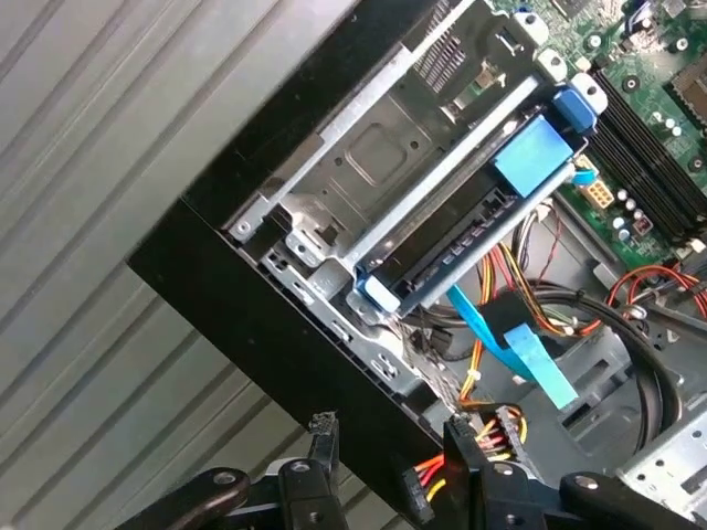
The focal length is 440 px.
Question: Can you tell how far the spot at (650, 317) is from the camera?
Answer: 0.302 m

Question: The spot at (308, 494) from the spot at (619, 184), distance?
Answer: 0.313 m

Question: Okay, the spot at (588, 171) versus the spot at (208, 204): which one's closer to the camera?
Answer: The spot at (208, 204)

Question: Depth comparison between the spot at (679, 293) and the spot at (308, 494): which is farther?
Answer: The spot at (679, 293)

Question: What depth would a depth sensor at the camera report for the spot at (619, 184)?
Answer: 0.309 m

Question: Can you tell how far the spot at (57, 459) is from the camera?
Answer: 0.375 m

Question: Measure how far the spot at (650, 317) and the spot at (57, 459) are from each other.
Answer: 0.487 m

